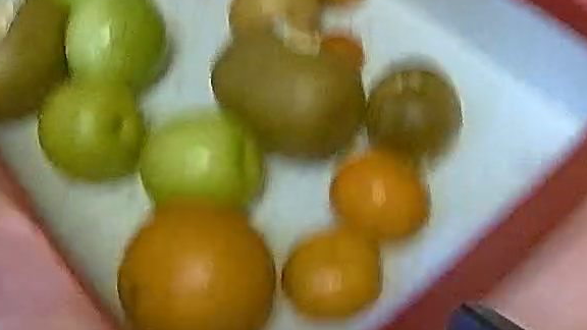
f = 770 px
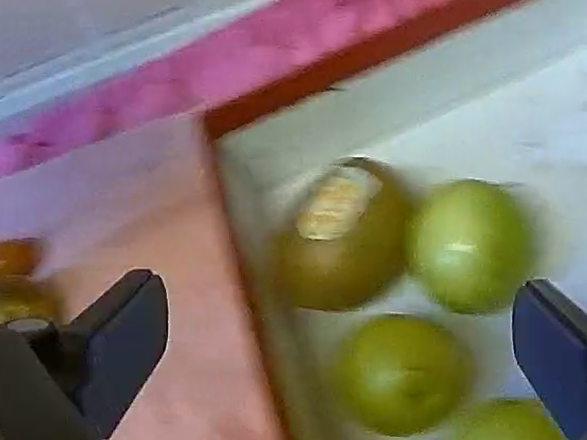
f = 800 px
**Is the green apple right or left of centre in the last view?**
right

